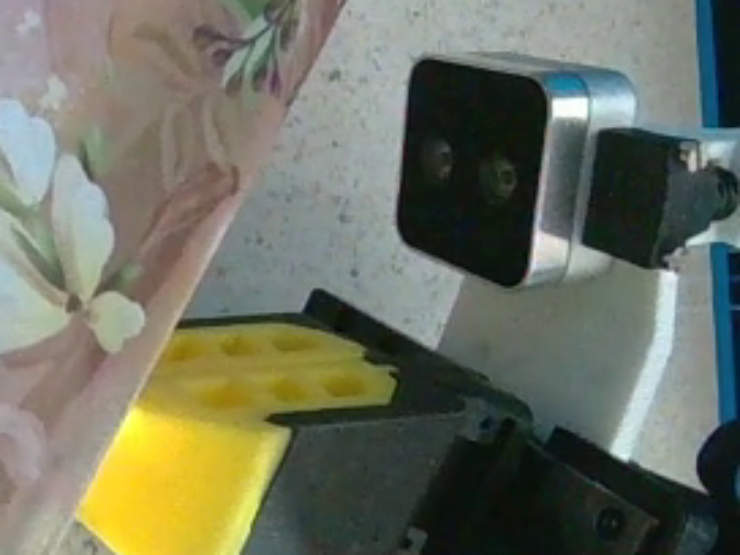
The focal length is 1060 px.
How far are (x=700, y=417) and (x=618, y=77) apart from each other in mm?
456

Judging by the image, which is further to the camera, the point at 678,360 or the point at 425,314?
the point at 678,360

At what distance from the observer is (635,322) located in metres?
0.21

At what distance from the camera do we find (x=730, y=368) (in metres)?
0.69

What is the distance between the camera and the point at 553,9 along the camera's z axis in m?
0.48

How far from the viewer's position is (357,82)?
0.34m

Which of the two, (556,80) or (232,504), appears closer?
(232,504)

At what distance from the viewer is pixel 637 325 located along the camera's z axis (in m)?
0.21

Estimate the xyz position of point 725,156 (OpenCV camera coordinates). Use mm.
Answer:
(63, -22, 205)

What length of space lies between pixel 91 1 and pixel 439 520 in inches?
4.62

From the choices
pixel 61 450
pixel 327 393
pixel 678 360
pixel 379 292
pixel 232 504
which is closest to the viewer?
pixel 61 450

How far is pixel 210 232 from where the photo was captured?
0.456 ft

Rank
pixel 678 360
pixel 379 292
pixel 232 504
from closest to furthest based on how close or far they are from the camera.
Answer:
1. pixel 232 504
2. pixel 379 292
3. pixel 678 360

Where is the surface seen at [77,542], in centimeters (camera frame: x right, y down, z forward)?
(-6.5, 5.9, 23.0)

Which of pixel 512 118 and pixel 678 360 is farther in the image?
pixel 678 360

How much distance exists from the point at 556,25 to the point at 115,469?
370 mm

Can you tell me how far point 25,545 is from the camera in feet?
0.37

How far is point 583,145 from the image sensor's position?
202mm

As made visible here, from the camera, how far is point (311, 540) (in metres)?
0.17

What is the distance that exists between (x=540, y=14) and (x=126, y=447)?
1.153 ft

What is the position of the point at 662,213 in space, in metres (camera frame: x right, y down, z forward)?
(0.050, -0.011, 0.197)

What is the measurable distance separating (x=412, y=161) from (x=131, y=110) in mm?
104

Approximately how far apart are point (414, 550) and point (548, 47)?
32.3 cm
